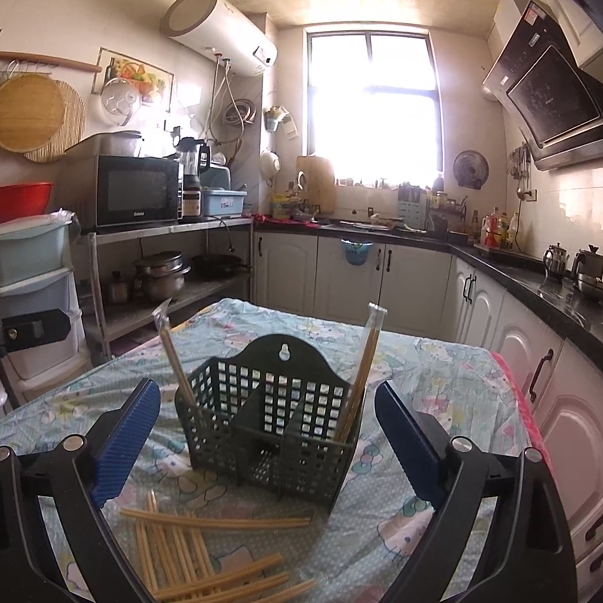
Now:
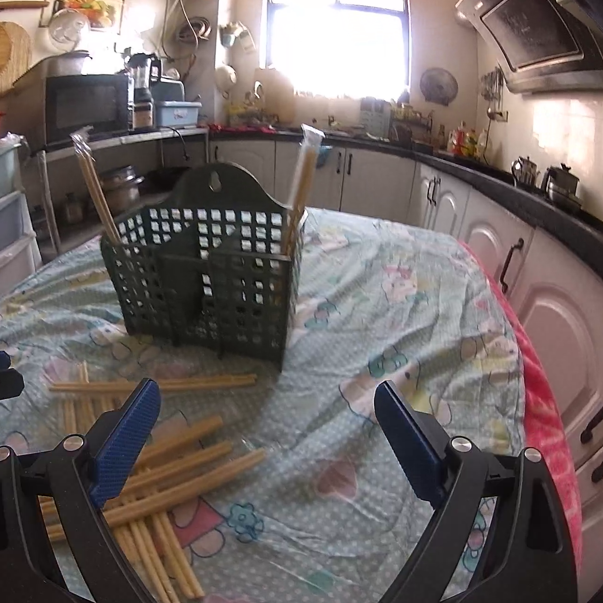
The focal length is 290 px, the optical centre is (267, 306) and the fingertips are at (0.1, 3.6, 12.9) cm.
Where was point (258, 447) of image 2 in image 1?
[310, 577]
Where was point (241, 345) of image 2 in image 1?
[298, 492]
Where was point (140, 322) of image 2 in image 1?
[205, 460]
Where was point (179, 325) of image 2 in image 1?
[244, 471]
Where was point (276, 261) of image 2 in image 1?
[339, 447]
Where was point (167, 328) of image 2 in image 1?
[233, 472]
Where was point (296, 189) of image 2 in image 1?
[359, 366]
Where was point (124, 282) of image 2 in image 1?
[196, 434]
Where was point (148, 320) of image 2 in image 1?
[214, 462]
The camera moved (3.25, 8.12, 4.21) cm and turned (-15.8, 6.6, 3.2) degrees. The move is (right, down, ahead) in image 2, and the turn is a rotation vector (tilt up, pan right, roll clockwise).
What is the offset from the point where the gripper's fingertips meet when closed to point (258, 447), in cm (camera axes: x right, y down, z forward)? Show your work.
In image 1: (310, 577)
Lens distortion: too large to triangulate
Depth ≈ 18.7 cm
Right of the camera ≈ -0.6 cm
Down from the camera ≈ 9.9 cm
From the fingertips = (right, down, depth) - fingertips = (-0.6, 9.9, 18.7) - (0.1, 3.6, 12.9) = (-0.7, 6.3, 5.8) cm
Between the fingers? no
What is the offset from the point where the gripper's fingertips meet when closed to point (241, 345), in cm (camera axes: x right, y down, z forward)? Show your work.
In image 1: (298, 492)
Lens distortion: too large to triangulate
Depth ≈ 25.8 cm
Right of the camera = (x - centre x) × depth / focal length = (241 - 267) × 25.8 / 290 = -2.3 cm
Down from the camera = (y - centre y) × depth / focal length = (345 - 306) × 25.8 / 290 = 3.5 cm
From the fingertips = (right, down, depth) - fingertips = (-2.3, 3.5, 25.8) - (0.1, 3.6, 12.9) = (-2.4, -0.1, 12.9) cm
Between the fingers? no
